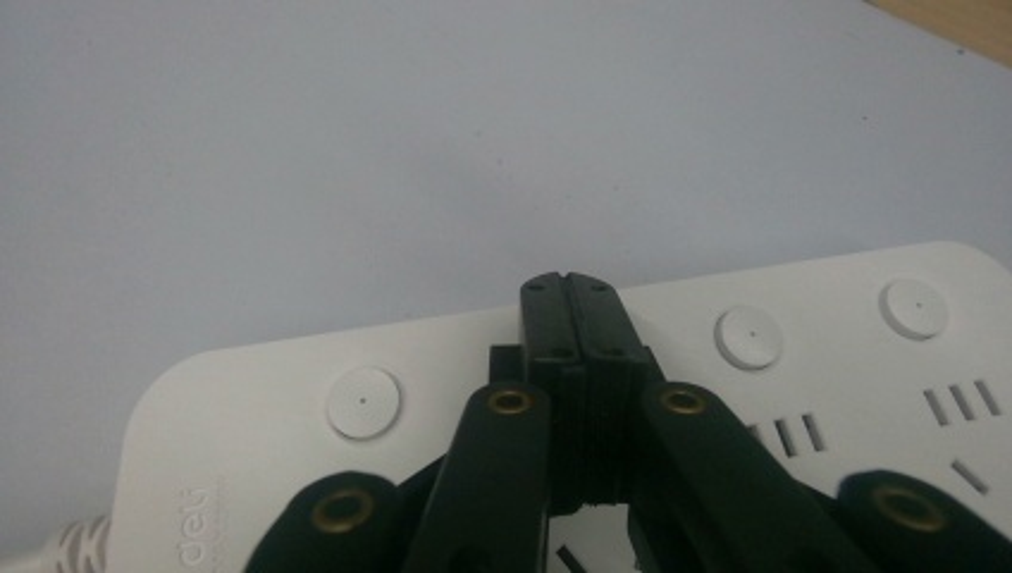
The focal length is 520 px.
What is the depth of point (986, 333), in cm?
12.0
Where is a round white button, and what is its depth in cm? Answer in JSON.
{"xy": [363, 399], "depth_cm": 10.5}
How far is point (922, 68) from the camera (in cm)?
20.0
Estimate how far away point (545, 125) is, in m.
0.18
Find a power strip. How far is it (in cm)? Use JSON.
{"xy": [848, 349], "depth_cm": 11.6}
